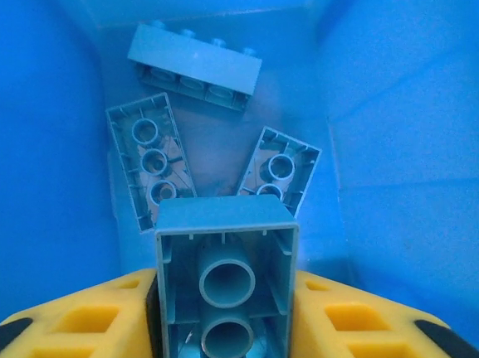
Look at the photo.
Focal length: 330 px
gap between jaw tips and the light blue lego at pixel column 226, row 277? 1.6 centimetres.
